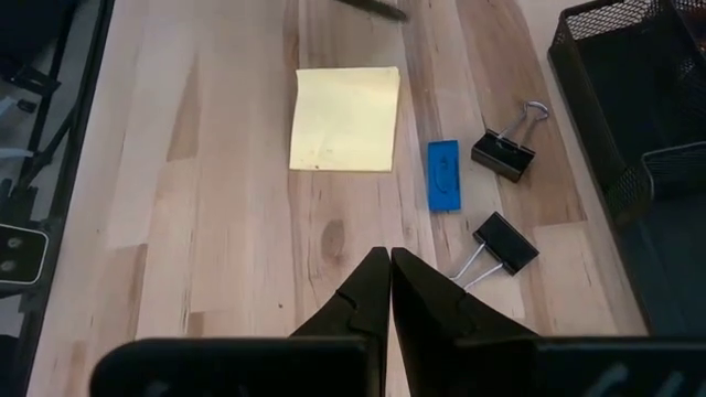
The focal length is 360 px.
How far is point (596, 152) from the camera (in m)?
0.198
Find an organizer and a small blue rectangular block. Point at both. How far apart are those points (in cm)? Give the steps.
Organizer: pixel (626, 50), depth: about 22.5 cm
Small blue rectangular block: pixel (442, 153), depth: about 23.4 cm
Difference across the image: about 13.2 cm
Depth difference = 23.4 - 22.5 = 0.9 cm
Straight-line distance = sqrt(difference across the image^2 + depth difference^2) = sqrt(13.2^2 + 0.9^2) = 13.2 cm
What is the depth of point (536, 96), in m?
0.236
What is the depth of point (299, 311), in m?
0.231
